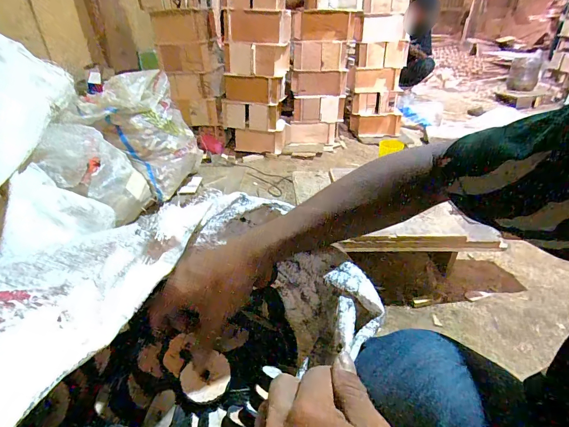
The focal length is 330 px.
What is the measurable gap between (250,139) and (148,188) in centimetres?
75.4

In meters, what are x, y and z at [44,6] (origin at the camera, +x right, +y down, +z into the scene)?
(-0.928, -0.801, 1.271)

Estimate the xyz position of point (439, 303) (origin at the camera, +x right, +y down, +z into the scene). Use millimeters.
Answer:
(419, 243, 889)

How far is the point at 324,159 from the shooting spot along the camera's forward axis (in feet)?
5.517

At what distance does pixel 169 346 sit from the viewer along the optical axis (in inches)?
13.94

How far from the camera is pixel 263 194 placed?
1387mm

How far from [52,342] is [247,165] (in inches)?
53.71

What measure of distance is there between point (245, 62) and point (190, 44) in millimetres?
259

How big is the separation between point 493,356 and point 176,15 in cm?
172.9

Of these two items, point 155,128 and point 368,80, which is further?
point 368,80

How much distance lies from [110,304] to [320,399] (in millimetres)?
187

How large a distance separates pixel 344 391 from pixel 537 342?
2.544 feet

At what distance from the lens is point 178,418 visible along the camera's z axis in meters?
0.309

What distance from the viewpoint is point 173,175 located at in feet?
3.805

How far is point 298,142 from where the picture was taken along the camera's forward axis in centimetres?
178.5

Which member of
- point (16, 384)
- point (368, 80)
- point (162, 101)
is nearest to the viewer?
point (16, 384)

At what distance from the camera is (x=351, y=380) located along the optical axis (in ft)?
0.722

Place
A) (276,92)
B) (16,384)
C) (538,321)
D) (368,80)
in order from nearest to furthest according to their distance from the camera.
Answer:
(16,384)
(538,321)
(276,92)
(368,80)

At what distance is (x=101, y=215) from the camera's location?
23.79 inches

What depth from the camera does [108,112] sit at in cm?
103.7

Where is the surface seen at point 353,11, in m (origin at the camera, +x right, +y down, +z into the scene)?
(0.322, -0.942, 1.527)

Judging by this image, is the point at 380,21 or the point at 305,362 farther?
the point at 380,21
